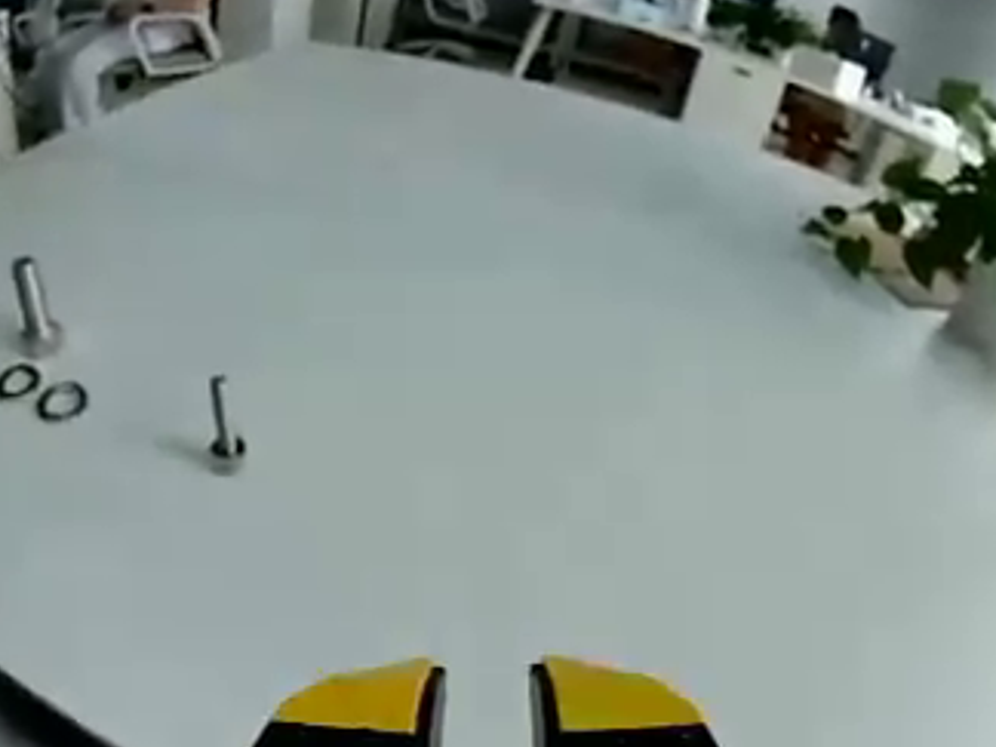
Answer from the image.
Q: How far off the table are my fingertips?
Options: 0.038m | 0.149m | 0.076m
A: 0.149m
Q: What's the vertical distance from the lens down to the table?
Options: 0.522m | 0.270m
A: 0.270m
